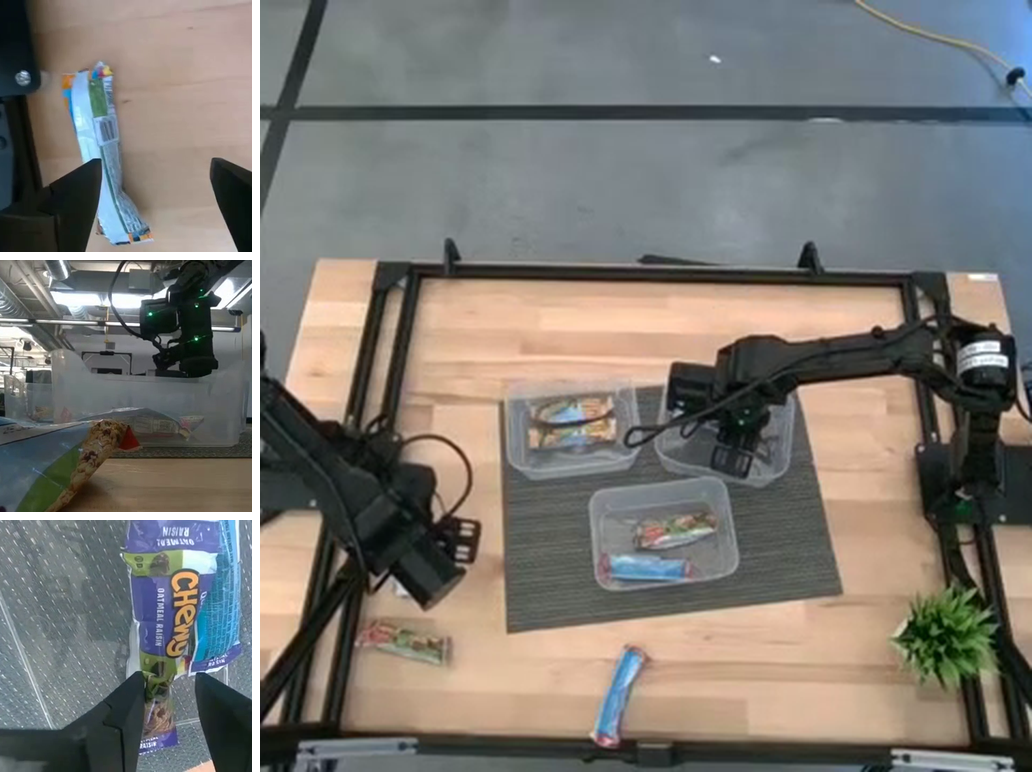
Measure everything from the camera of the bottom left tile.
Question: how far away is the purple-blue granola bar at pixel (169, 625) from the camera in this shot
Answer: Roughly 0.086 m.

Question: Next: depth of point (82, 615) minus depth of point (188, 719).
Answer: That's about -0.031 m.

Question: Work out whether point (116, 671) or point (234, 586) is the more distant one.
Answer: Probably point (116, 671).

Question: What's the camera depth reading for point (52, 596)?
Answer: Estimated at 0.120 m.

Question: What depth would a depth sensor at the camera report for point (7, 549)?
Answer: 0.111 m, roughly.

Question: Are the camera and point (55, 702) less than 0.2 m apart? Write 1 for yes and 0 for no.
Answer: 1

